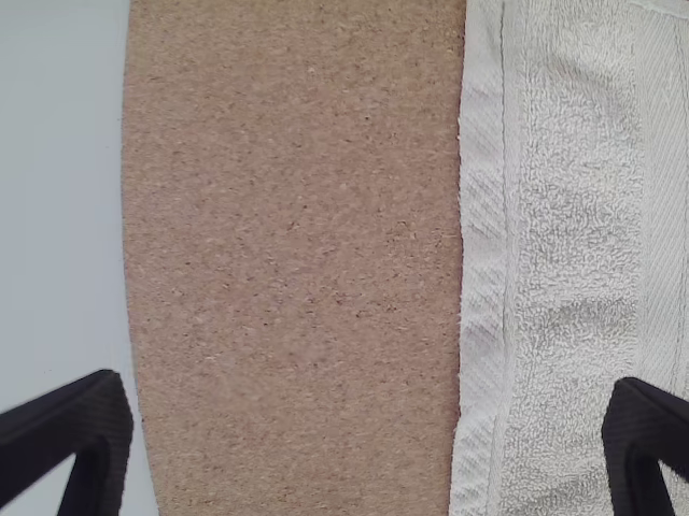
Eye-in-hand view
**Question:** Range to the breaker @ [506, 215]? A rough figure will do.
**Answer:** not visible

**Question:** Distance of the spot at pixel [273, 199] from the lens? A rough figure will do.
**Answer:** 18 centimeters

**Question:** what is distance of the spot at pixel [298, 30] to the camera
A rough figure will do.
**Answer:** 18 centimeters

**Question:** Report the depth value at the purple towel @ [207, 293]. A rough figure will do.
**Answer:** not in this picture

